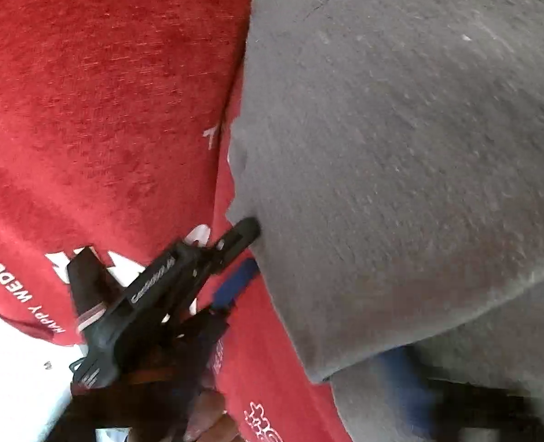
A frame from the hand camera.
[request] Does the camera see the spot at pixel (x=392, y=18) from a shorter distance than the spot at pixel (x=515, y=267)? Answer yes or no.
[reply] No
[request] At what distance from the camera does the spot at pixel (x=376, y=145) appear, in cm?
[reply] 10.8 cm
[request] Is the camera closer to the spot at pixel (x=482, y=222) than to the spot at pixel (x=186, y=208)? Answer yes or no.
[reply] Yes
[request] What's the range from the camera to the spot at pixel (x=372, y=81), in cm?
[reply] 10.1 cm
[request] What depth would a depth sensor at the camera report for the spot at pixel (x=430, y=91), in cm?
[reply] 8.1 cm
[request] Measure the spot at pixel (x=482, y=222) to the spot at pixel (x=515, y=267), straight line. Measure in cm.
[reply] 1.9 cm
